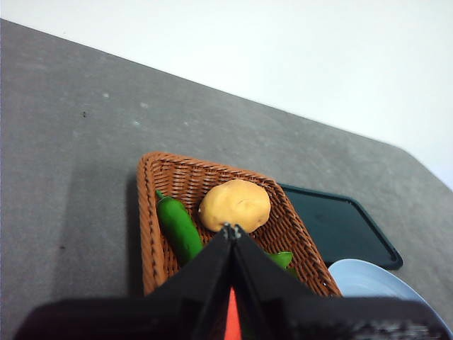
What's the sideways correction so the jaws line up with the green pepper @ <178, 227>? 2.1 inches left.
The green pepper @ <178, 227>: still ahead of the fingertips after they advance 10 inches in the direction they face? No.
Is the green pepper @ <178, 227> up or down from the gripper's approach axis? Down.
